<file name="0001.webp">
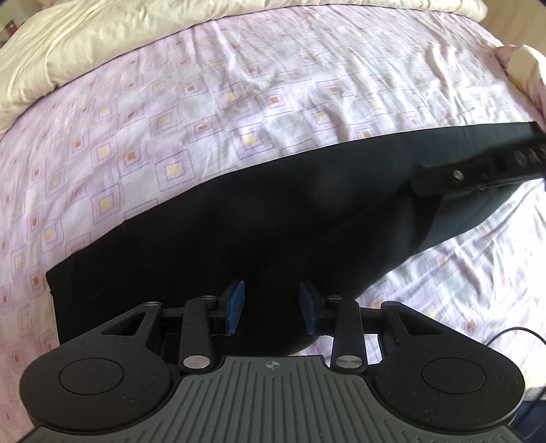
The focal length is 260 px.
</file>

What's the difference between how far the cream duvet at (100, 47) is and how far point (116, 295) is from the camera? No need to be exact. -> Approx. 0.12 m.
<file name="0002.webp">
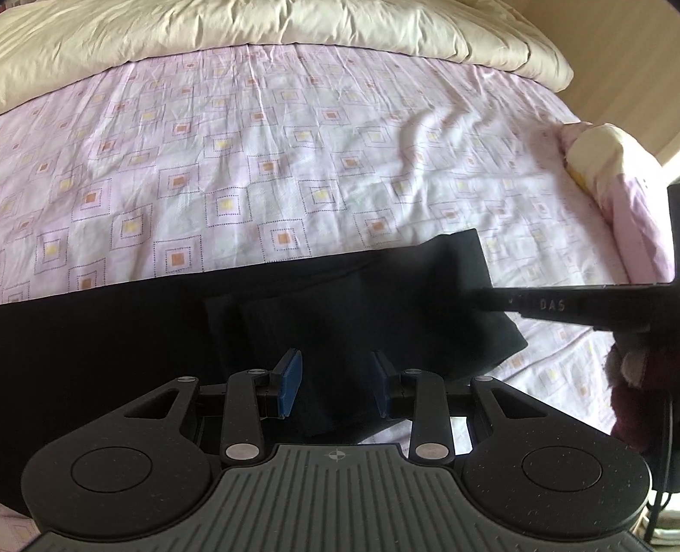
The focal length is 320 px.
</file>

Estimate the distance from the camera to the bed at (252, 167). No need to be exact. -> Approx. 0.29 m.
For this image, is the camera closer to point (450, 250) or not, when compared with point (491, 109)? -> Yep.
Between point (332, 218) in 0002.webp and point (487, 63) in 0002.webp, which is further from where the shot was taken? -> Point (487, 63) in 0002.webp.
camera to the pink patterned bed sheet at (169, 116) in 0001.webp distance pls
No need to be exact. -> Approx. 0.29 m.
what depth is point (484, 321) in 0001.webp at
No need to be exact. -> Approx. 0.20 m.
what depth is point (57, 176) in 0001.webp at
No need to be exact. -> Approx. 0.26 m.
